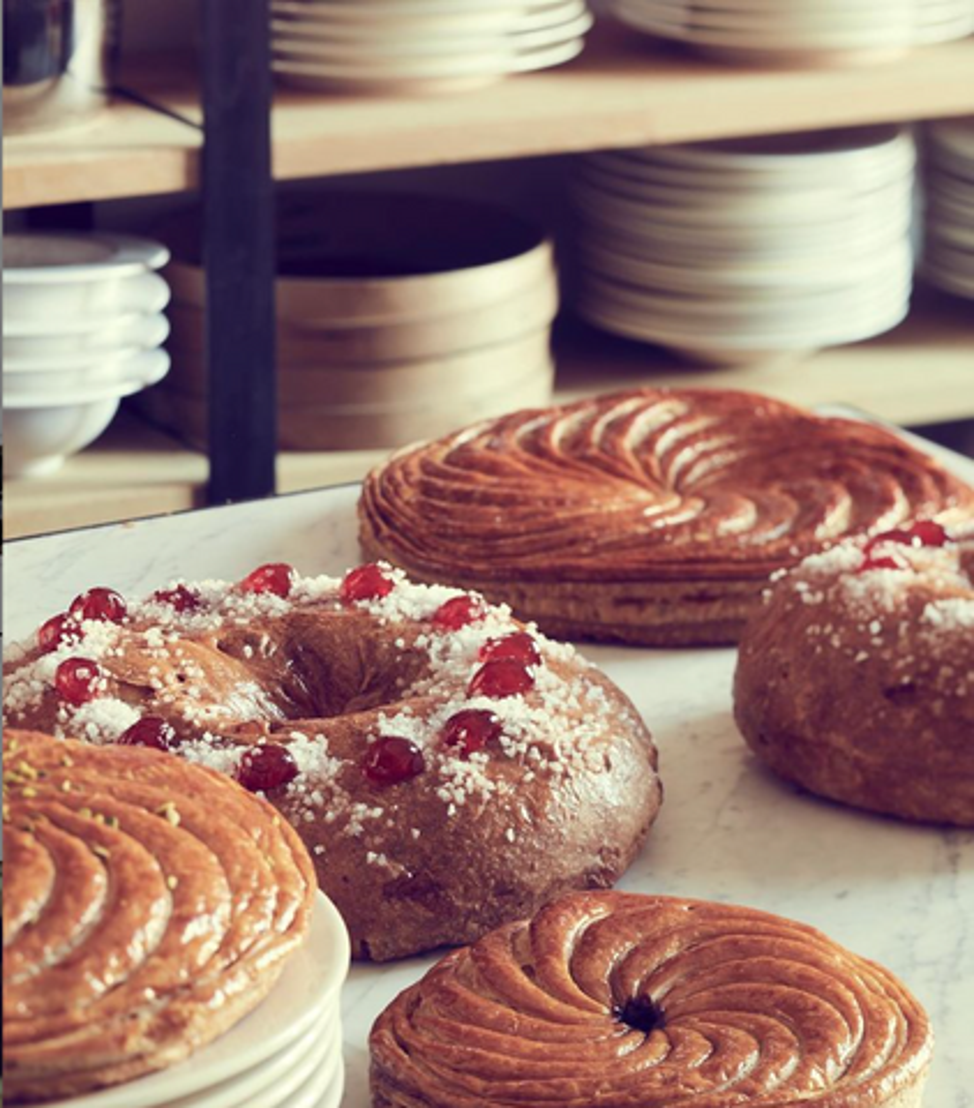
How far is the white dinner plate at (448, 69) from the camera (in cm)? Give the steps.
Edge pixels: (275, 76), (575, 57)
True span: about 35.6 cm
Span in the image = sqrt((575 - 275)^2 + (76 - 57)^2) = 301 px
Focal length: about 2090 px
Distance from the camera = focal length * true span / span in the image = 2090 * 35.6 / 301 = 247.2 cm
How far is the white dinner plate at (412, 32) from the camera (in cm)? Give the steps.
Edge pixels: (272, 30), (590, 26)
True span: about 37.5 cm
Span in the image = sqrt((590 - 272)^2 + (30 - 26)^2) = 318 px
Distance from the camera = focal length * true span / span in the image = 2090 * 37.5 / 318 = 246.5 cm
